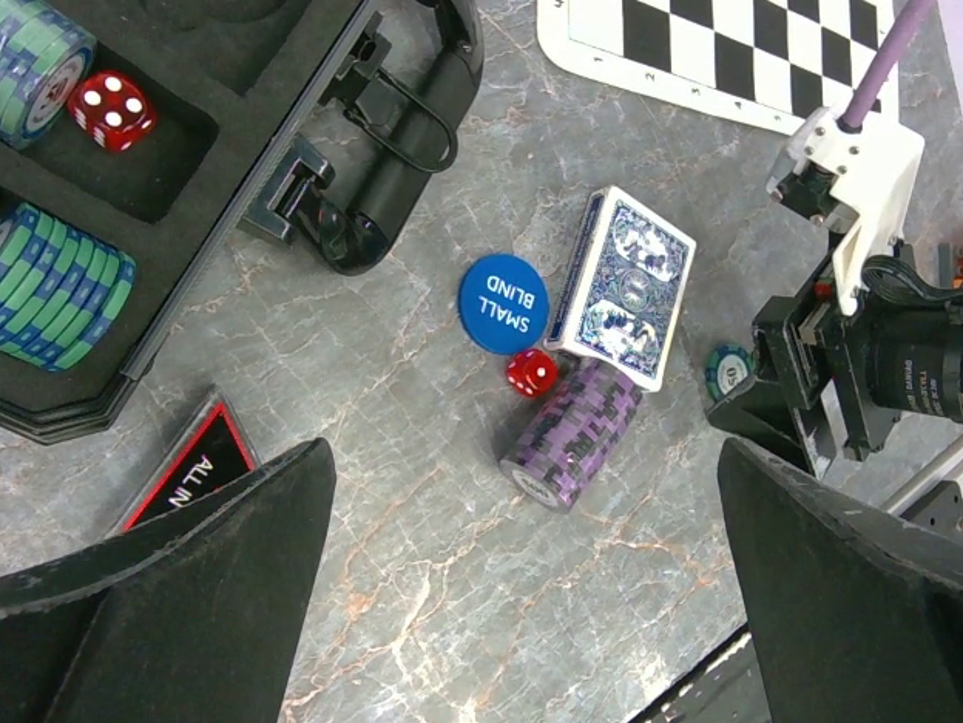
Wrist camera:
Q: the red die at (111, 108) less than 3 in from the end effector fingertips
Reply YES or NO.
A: NO
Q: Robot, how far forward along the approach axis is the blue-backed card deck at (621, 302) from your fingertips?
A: The blue-backed card deck at (621, 302): 6 in.
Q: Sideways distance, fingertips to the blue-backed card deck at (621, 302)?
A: Approximately 2 in right.
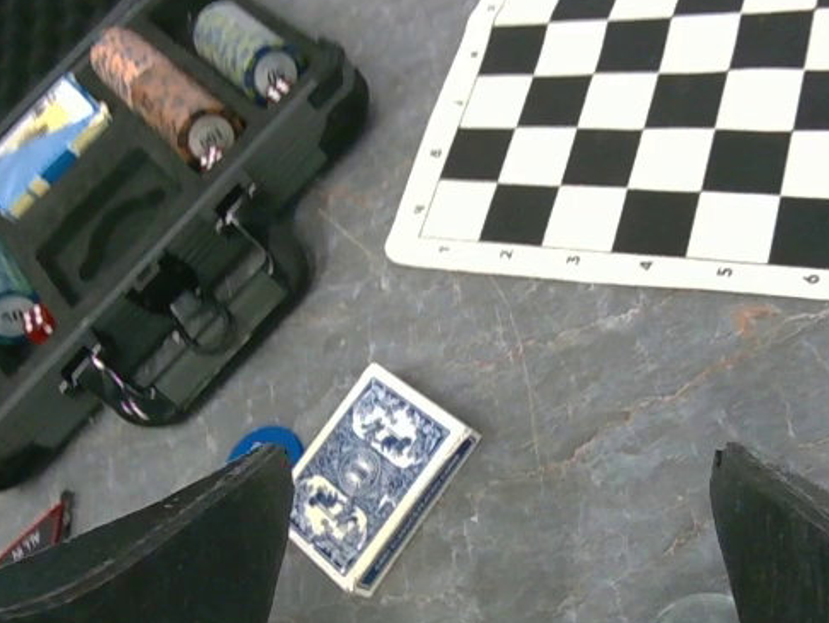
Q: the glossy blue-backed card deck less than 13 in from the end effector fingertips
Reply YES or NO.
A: YES
